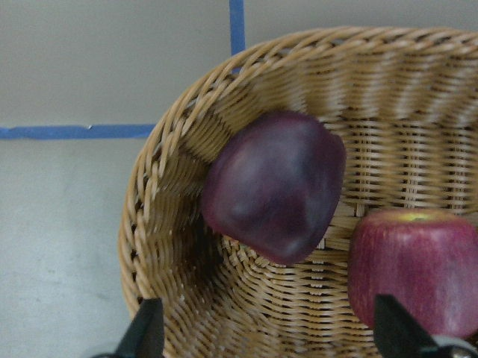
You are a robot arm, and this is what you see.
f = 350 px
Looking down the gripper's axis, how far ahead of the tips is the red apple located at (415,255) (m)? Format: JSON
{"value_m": 0.032}
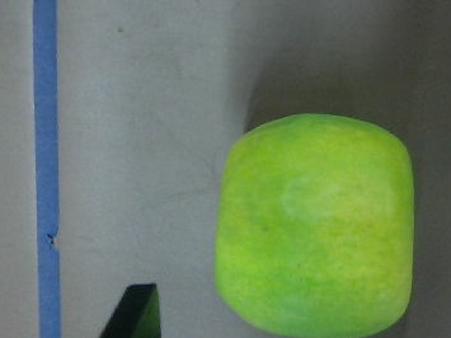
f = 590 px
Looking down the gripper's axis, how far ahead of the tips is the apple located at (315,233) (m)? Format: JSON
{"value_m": 0.024}
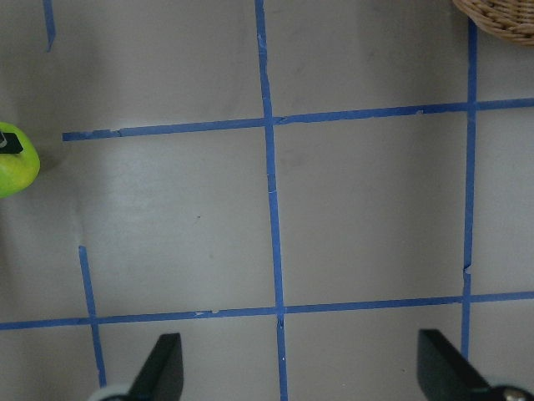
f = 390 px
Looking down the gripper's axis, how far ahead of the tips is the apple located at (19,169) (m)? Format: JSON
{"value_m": 0.256}
